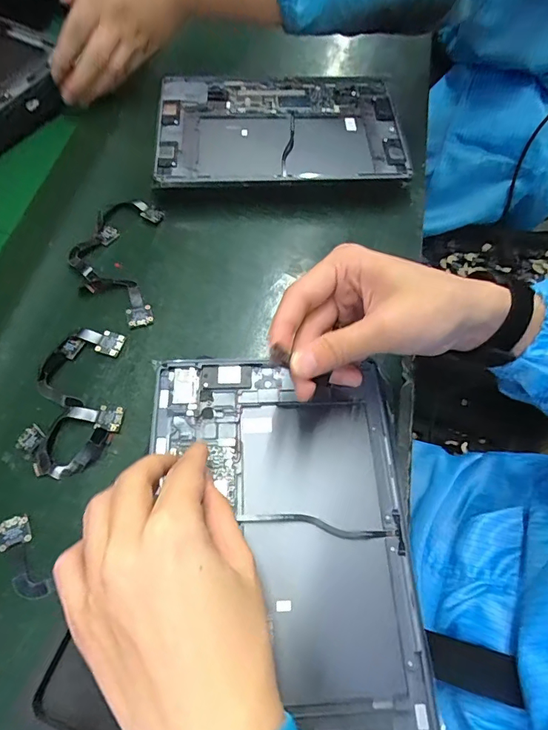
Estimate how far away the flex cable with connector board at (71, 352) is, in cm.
35.8
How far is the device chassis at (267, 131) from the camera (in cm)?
47.1
